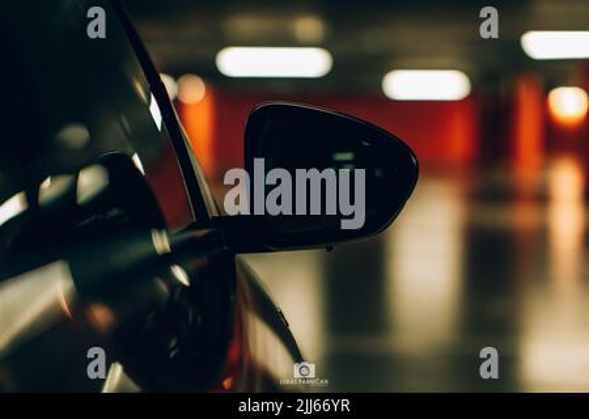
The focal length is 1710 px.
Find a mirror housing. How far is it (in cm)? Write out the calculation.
Pixel: (314, 181)
Edge pixels: (225, 199), (416, 160)
Span in pixels = √((416 − 225)² + (199 − 160)²) = 195 px
True span ≈ 23.0 cm
Depth = focal length × true span / span in pixels = 1710 × 23.0 / 195 = 201.7 cm
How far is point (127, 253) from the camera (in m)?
1.80
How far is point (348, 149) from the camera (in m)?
2.01
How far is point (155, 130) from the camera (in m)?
2.10
